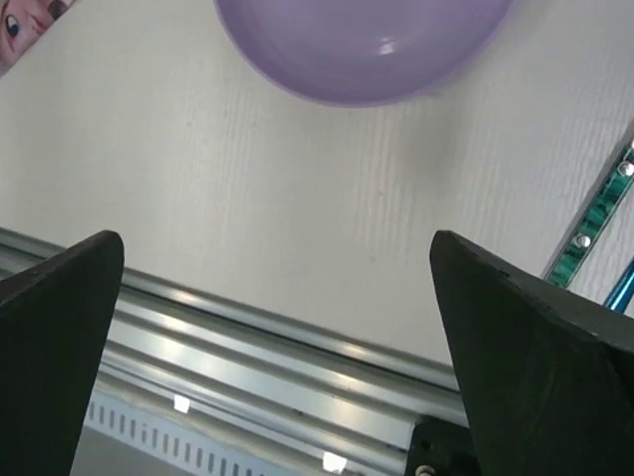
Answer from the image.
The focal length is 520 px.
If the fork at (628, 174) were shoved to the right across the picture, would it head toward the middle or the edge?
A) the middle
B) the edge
B) the edge
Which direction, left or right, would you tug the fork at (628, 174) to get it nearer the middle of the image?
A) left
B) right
A) left
